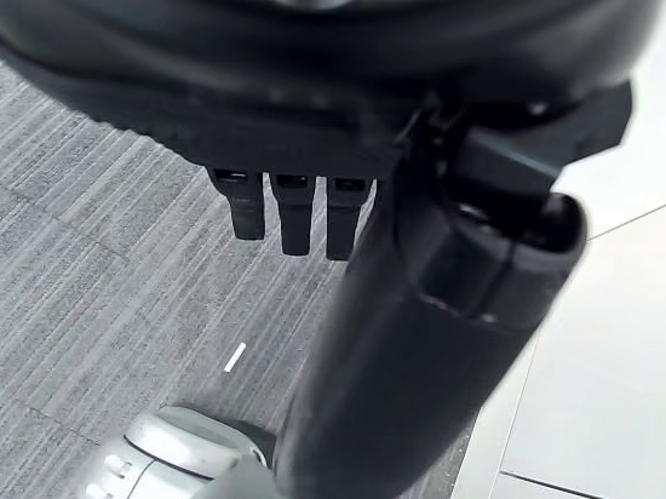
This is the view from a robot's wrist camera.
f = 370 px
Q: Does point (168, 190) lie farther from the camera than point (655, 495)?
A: Yes
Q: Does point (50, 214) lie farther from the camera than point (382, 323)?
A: Yes
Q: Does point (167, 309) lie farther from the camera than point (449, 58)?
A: Yes
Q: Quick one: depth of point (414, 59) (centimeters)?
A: 5 centimetres
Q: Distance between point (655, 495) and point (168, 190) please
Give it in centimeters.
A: 77 centimetres
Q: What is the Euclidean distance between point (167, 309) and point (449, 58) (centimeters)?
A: 64 centimetres
